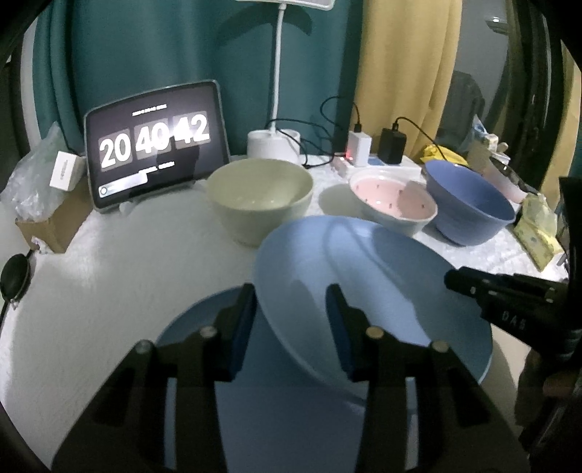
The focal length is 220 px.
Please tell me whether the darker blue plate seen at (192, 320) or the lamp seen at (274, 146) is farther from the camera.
the lamp
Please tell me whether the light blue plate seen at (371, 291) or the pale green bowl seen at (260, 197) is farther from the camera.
the pale green bowl
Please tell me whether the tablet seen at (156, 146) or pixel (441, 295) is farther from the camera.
the tablet seen at (156, 146)
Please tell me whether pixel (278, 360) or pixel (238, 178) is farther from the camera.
pixel (238, 178)
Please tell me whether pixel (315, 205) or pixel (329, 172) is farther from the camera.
pixel (329, 172)
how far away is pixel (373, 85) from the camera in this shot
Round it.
0.33 meters
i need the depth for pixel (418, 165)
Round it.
0.43 meters
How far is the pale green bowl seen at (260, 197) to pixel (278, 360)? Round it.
0.21 meters
